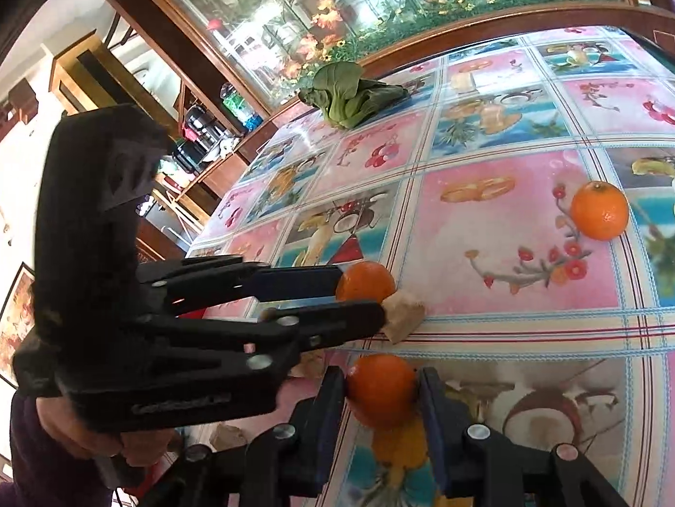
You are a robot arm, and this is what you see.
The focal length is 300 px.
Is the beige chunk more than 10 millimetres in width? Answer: yes
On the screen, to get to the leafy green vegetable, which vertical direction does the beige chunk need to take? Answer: up
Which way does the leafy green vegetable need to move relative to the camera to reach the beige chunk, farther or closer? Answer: closer
